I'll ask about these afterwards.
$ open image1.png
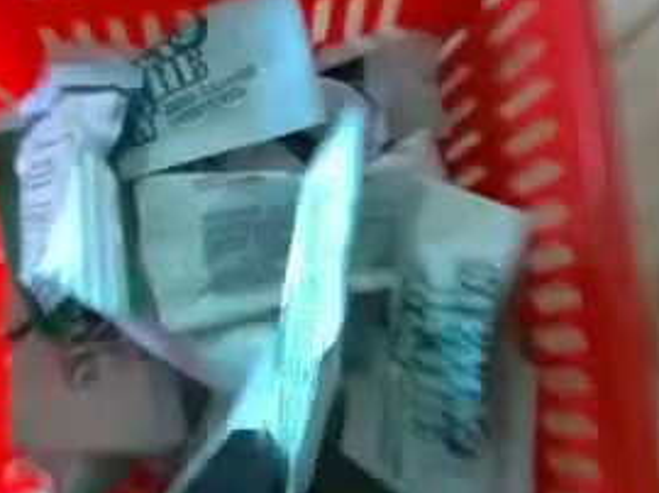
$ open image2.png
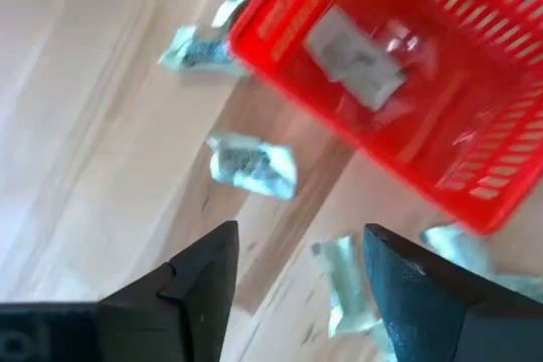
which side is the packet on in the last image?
Right
